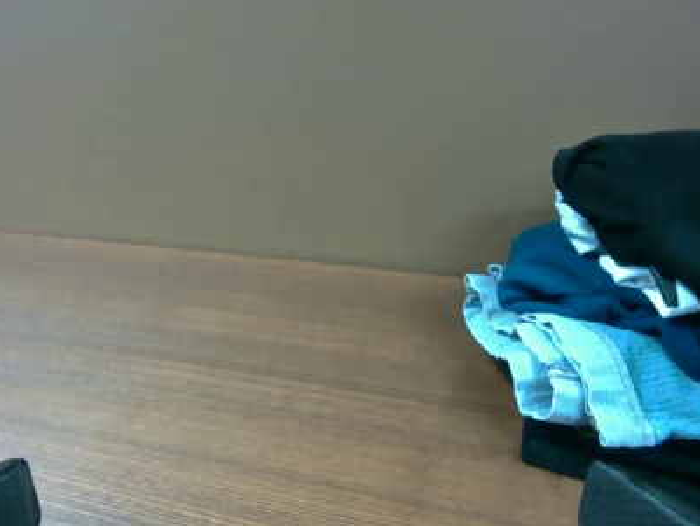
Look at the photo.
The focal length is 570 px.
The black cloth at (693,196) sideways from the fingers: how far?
0.236 m right.
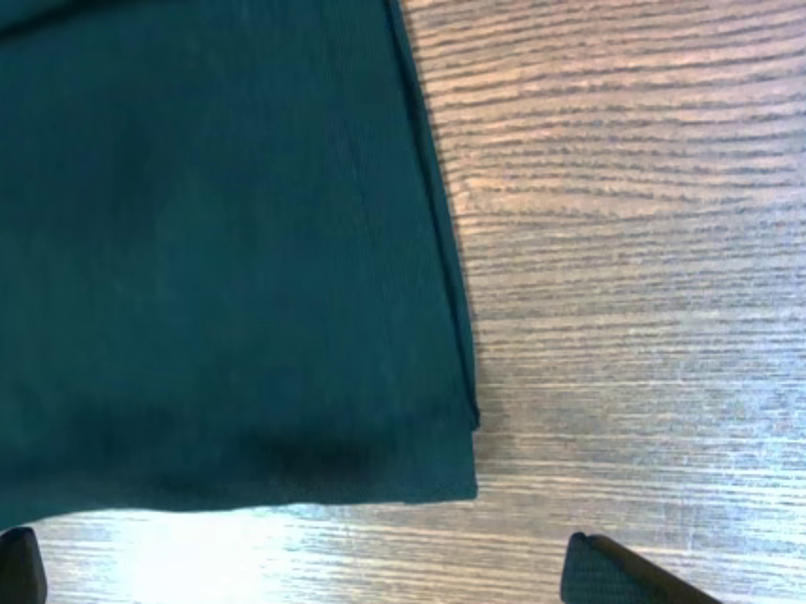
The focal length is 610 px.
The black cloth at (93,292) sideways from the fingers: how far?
0.070 m left.
